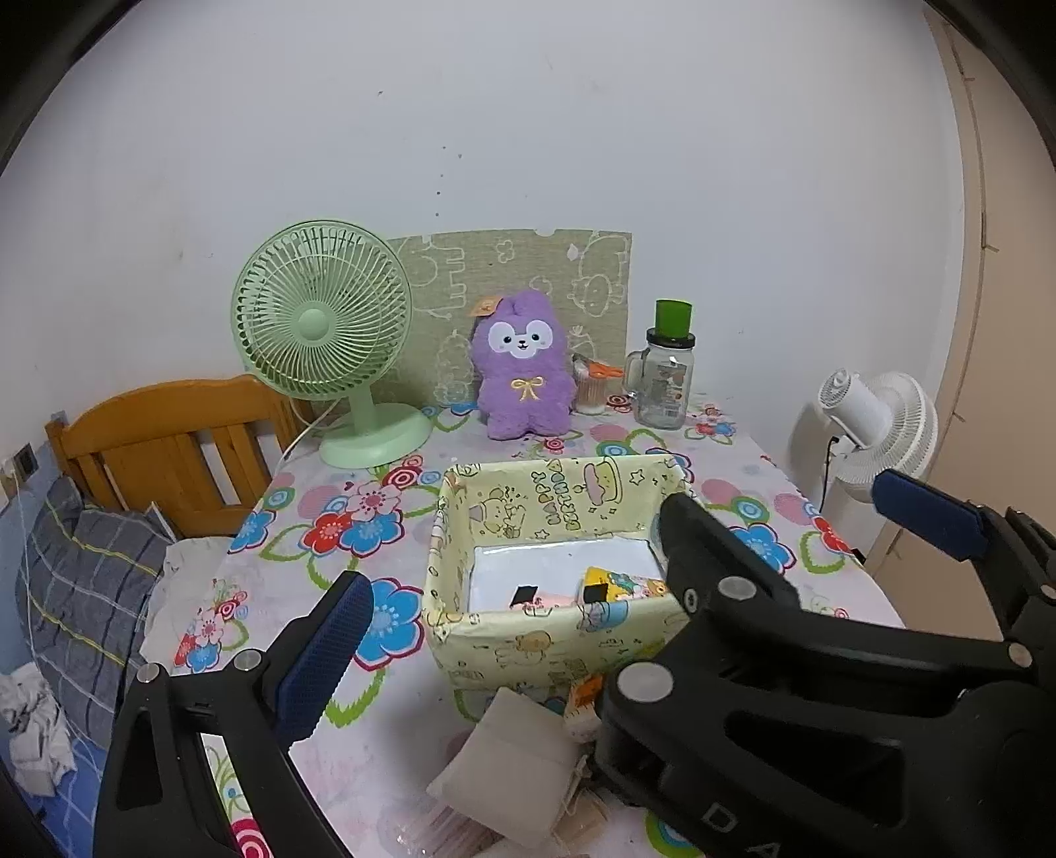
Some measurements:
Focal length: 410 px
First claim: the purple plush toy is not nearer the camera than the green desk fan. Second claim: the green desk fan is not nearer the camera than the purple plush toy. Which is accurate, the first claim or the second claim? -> the first claim
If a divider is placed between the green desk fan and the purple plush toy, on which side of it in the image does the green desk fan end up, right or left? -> left
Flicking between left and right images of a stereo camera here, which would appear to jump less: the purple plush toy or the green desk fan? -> the purple plush toy
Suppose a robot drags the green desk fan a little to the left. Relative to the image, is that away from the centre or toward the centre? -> away from the centre
